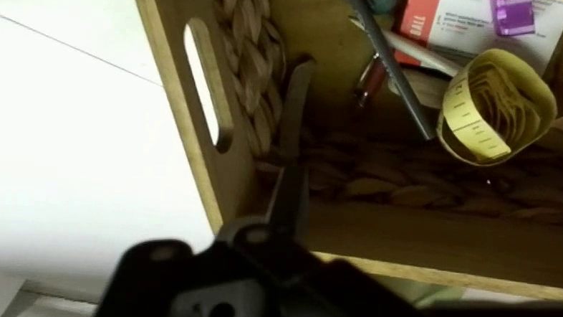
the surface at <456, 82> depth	0.277 meters
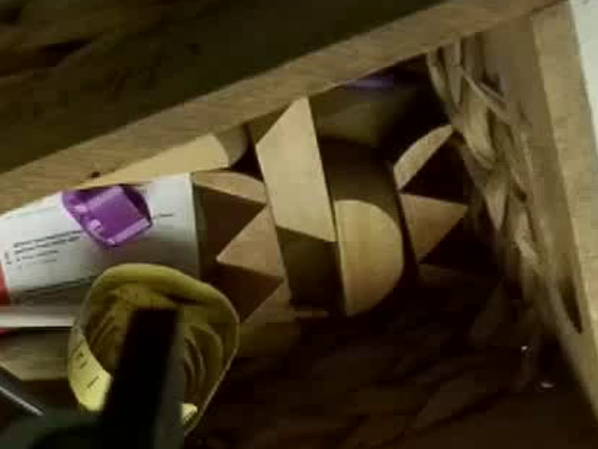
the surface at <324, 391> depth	0.409 meters
